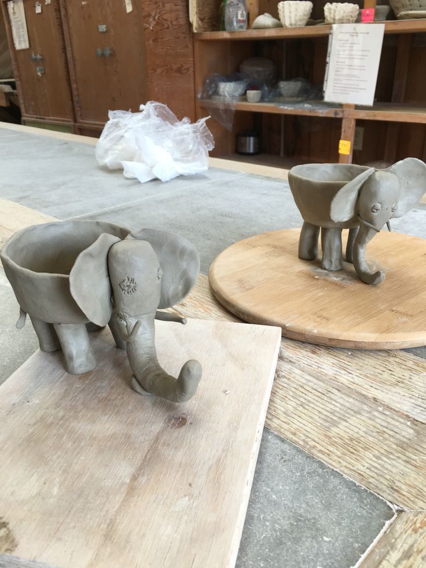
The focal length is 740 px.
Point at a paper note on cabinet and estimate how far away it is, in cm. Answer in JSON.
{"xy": [353, 63], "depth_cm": 250.1}
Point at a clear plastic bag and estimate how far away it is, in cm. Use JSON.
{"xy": [154, 143], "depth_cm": 235.7}
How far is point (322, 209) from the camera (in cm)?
153.8
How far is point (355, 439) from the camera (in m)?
1.313
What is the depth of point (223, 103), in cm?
311.1
